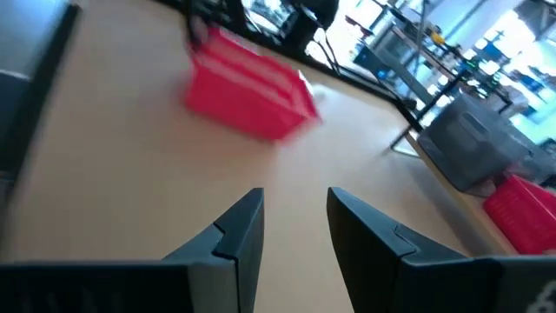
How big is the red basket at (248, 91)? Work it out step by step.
Real size ≈ 12.9 cm
Edge pixels: (193, 62), (303, 123)
Size in the image = √((303 − 193)² + (123 − 62)²) = 126 px
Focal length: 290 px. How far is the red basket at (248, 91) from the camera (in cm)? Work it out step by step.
Distance = focal length × real size / size in the image = 290 × 12.9 / 126 = 29.7 cm
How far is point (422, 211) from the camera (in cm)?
42.9
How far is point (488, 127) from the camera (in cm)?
41.3
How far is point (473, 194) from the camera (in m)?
0.451
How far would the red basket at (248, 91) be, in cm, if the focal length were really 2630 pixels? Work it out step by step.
Distance = focal length × real size / size in the image = 2630 × 12.9 / 126 = 269.3 cm
